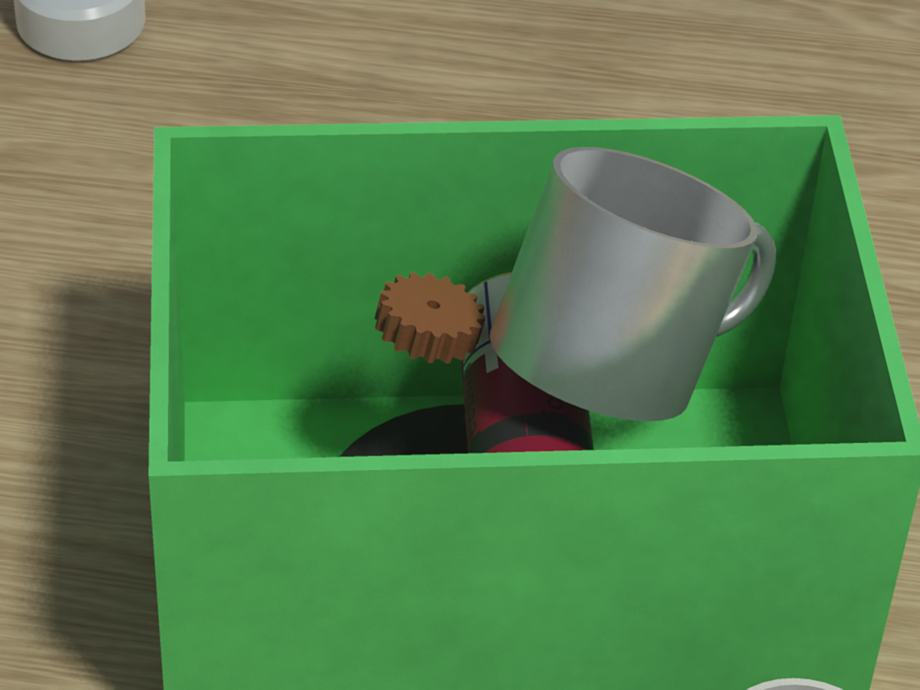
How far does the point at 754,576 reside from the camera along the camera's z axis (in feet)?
3.511

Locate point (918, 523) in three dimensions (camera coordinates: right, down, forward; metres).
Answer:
(0.212, 0.083, 1.223)

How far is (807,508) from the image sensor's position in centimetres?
104.2

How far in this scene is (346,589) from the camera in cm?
105.8

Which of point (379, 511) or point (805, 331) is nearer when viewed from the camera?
point (379, 511)

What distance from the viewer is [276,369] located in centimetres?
124.3

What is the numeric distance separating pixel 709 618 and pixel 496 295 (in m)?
0.169

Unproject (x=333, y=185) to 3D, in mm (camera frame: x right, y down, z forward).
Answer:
(-55, -70, 1162)

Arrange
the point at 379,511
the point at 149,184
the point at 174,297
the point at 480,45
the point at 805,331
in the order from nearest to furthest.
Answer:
the point at 379,511 → the point at 174,297 → the point at 805,331 → the point at 149,184 → the point at 480,45

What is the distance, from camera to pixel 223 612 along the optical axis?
1.063m

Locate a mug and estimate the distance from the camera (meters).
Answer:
[627, 284], 1.040 meters

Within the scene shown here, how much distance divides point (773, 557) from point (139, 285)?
1.300 feet

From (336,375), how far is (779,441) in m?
0.212

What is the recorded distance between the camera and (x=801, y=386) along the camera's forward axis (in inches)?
48.22

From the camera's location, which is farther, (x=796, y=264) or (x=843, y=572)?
(x=796, y=264)

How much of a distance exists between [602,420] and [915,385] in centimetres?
15.7

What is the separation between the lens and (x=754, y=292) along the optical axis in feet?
3.703

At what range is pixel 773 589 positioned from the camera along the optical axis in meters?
1.077
